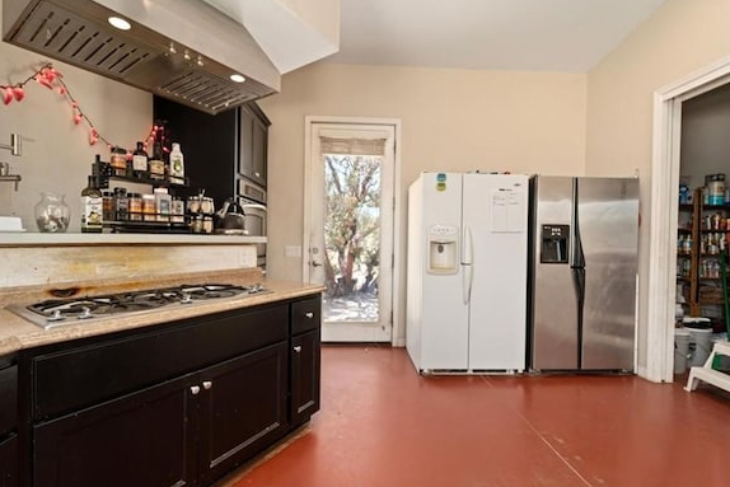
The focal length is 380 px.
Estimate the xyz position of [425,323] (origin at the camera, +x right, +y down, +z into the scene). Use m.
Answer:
(0.53, 0.69, 3.30)

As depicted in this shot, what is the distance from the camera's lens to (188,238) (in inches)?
84.0

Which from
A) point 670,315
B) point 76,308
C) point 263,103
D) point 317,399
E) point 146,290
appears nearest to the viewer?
point 76,308

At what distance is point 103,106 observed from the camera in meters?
2.49

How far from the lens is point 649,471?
6.28 ft

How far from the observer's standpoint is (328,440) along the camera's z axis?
2140 millimetres

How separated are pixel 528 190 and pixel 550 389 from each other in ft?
5.47

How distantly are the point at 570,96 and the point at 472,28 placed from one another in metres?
1.58

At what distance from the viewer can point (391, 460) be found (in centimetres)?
197

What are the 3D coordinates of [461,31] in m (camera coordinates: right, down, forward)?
(0.86, -1.90, 3.41)

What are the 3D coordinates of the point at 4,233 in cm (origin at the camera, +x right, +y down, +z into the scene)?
(-136, -4, 143)

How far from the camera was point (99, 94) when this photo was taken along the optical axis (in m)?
2.47

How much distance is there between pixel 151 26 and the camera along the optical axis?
1.41m

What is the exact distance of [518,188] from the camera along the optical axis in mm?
3318

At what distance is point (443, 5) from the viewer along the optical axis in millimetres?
3054

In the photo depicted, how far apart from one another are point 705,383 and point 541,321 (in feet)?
4.44

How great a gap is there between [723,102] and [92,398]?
5.97 meters

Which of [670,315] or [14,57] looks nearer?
[14,57]

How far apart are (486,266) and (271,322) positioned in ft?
6.89

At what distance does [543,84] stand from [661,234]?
203cm

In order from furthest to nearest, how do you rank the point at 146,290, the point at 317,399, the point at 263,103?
the point at 263,103, the point at 317,399, the point at 146,290

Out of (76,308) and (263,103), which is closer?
(76,308)

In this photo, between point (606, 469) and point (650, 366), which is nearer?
point (606, 469)
